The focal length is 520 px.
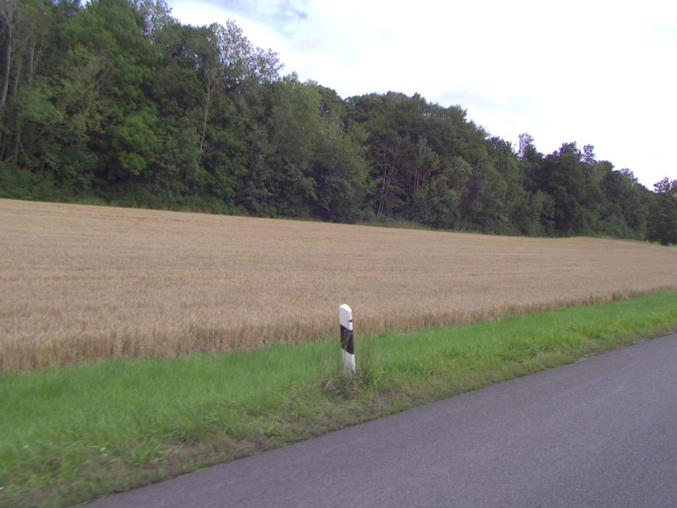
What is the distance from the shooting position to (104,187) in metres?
59.9

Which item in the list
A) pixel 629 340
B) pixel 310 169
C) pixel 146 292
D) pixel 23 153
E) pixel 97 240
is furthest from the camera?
pixel 310 169

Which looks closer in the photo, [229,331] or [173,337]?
[173,337]

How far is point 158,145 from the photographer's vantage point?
60.2 m

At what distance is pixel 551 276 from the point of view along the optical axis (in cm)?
3179

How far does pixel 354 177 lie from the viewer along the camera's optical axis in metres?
79.9

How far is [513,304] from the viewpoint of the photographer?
2004 centimetres

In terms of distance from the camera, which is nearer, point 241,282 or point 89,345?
point 89,345

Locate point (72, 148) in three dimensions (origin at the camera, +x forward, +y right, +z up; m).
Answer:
(54.93, -28.72, 10.92)

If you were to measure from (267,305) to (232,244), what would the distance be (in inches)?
682

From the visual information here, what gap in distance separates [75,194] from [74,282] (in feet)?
157

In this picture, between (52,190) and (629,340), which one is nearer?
(629,340)

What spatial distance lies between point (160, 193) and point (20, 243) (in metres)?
44.2

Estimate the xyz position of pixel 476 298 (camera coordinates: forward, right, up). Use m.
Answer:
(19.71, 5.14, -1.58)

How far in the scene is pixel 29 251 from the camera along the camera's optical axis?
18.1 m

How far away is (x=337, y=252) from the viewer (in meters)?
32.2

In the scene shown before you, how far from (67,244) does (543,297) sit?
65.2 feet

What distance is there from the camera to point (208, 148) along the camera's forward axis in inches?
2713

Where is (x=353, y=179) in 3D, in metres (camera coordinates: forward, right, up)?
(79.87, 2.24, 10.93)

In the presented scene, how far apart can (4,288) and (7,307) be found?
6.68 ft

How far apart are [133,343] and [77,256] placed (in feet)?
34.5

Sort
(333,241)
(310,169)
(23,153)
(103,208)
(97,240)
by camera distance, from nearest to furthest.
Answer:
(97,240)
(333,241)
(103,208)
(23,153)
(310,169)

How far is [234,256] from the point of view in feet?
78.7
